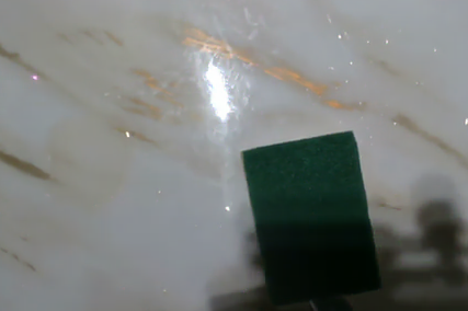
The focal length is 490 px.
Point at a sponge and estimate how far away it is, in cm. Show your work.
Location: (303, 172)
Edges: (256, 229), (367, 209)
Apparent span = √((367 − 256)² + (229 − 209)²) = 113 px
Actual span ≈ 6.9 cm
Distance from the camera = focal length × actual span ÷ apparent span = 490 × 6.9 ÷ 113 = 29.9 cm
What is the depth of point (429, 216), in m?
0.33
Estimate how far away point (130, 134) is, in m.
0.33
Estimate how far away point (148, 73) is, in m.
0.33
